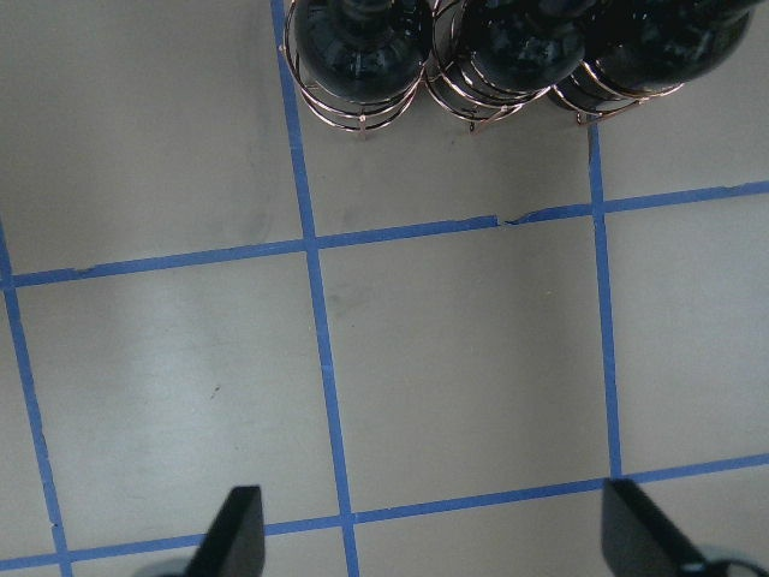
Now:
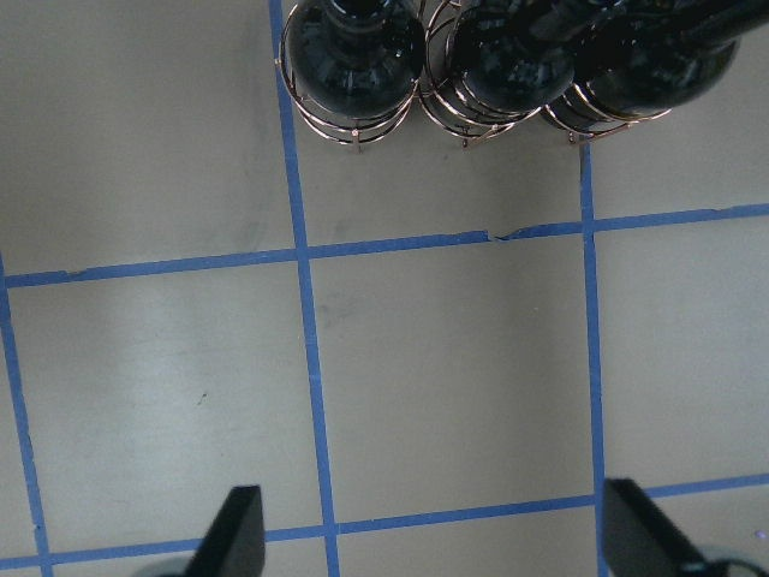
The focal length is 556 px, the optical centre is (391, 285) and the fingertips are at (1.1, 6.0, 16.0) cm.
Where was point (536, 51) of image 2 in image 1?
[547, 27]
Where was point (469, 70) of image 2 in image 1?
[477, 50]
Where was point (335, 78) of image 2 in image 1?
[342, 62]
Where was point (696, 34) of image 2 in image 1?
[709, 5]
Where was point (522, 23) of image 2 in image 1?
out of view
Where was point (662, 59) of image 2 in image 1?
[674, 33]
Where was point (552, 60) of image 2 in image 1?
[562, 37]
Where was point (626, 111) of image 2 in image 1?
[637, 87]
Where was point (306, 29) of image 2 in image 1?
[312, 13]
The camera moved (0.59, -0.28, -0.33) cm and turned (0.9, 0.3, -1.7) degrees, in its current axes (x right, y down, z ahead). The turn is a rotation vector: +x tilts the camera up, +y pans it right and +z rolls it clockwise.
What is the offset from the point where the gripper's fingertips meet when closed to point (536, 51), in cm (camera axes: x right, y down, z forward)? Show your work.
Match in image 1: (547, 27)
Lens distortion: small
Without the rotation = (547, 27) rotated by (-0.9, -0.3, 1.7) degrees = (550, 43)
Disparity in x = 550 - 536 = 14 px
Pixels from centre = 550 - 391 = 159 px
Depth = (focal length × move right - pixels from centre × move ahead) / disparity = (556 × 0.59 - 159 × (-0.33)) / 14 = (328.04 - (-52.47)) / 14 = 380.51 / 14 = 27.2 cm
Right of the camera = (x - centre x) × depth / focal length = (536 - 391) × 27.2 / 556 = 7.1 cm
Down from the camera = (y - centre y) × depth / focal length = (51 - 285) × 27.2 / 556 = -11.4 cm
From the fingertips = (right, down, depth) - fingertips = (7.1, -11.4, 27.2) - (1.1, 6.0, 16.0) = (6.0, -17.4, 11.2) cm
Between the fingers? no
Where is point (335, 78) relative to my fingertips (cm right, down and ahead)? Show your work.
Match in image 1: (342, 62)
Lens distortion: small
Without the rotation = (342, 62) rotated by (-0.9, -0.3, 1.7) degrees = (346, 71)
Disparity in x = 346 - 335 = 11 px
Pixels from centre = 346 - 391 = -45 px
Depth = (focal length × move right - pixels from centre × move ahead) / disparity = (556 × 0.59 - (-45) × (-0.33)) / 11 = (328.04 - 14.85) / 11 = 313.19 / 11 = 28.5 cm
Right of the camera = (x - centre x) × depth / focal length = (335 - 391) × 28.5 / 556 = -2.9 cm
Down from the camera = (y - centre y) × depth / focal length = (78 - 285) × 28.5 / 556 = -10.6 cm
From the fingertips = (right, down, depth) - fingertips = (-2.9, -10.6, 28.5) - (1.1, 6.0, 16.0) = (-4.0, -16.6, 12.5) cm
Between the fingers? no
